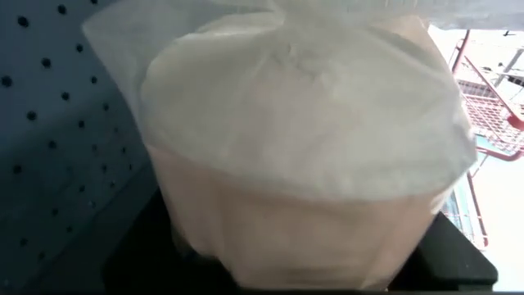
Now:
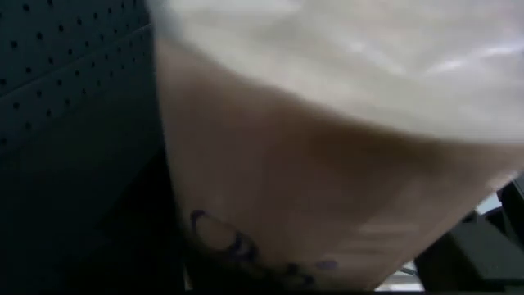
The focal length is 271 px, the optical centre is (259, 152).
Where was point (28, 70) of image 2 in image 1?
[118, 129]
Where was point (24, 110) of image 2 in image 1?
[113, 170]
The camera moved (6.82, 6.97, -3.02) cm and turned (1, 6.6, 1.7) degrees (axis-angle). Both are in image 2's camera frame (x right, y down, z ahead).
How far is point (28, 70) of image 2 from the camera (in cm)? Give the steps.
Same point in image 1: (118, 129)
Lens distortion: small
With the camera's turn undone = (118, 129) rotated by (-1, -6.6, -1.7) degrees = (75, 137)
Shift in y = 137 - 70 = 67 px
Pixels from centre = 137 - 152 = -15 px
Depth = (focal length × move down - pixels from centre × move ahead) / shift = (271 × 6.97 - (-15) × (-3.02)) / 67 = (1888.87 - 45.3) / 67 = 1843.57 / 67 = 27.5 cm
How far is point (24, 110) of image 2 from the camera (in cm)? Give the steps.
Same point in image 1: (113, 170)
Lens distortion: small
With the camera's turn undone = (113, 170) rotated by (-1, -6.6, -1.7) degrees = (70, 181)
Shift in y = 181 - 110 = 71 px
Pixels from centre = 181 - 152 = 29 px
Depth = (focal length × move down - pixels from centre × move ahead) / shift = (271 × 6.97 - 29 × (-3.02)) / 71 = (1888.87 - (-87.58)) / 71 = 1976.45 / 71 = 27.8 cm
